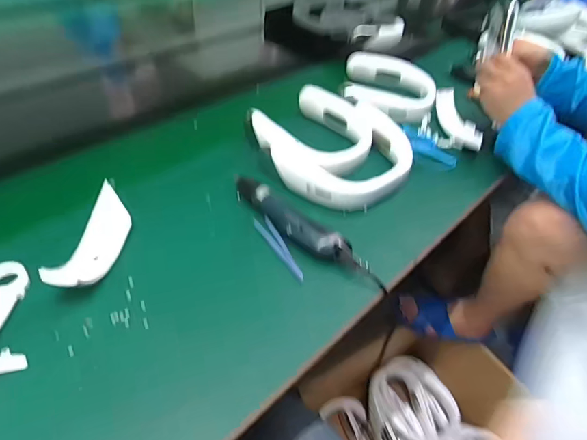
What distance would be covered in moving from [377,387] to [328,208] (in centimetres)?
72.0

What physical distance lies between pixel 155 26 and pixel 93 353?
93.69 inches

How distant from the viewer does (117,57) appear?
249.2 centimetres

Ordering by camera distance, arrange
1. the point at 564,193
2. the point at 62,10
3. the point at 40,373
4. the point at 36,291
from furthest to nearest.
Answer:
the point at 62,10 > the point at 564,193 > the point at 36,291 > the point at 40,373

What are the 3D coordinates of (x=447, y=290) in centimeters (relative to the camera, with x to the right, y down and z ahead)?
(57.7, 26.4, 144.9)

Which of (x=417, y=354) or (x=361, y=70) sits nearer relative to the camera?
(x=361, y=70)

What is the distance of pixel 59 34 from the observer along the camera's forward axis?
235.5 cm

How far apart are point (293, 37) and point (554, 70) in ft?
2.30

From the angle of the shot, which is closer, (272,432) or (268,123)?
(272,432)

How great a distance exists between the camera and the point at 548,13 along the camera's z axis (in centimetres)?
119.0

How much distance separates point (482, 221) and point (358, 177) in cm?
63.6

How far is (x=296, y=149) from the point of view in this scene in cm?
64.2

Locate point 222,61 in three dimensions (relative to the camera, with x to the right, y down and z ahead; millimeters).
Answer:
(-386, -859, 2103)

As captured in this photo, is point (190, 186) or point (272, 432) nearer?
point (272, 432)

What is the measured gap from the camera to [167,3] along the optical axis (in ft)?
7.25

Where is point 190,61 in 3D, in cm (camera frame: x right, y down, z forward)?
(-55.9, -86.1, 209.9)

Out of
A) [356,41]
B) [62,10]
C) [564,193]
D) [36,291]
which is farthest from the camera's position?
[62,10]

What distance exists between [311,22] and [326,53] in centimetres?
9.5

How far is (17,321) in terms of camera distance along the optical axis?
1.418 feet

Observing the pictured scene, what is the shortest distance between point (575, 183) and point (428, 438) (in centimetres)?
81.0

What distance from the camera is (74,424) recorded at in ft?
1.34

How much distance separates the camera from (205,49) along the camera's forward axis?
205.1cm

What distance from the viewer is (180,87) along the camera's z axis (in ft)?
7.45
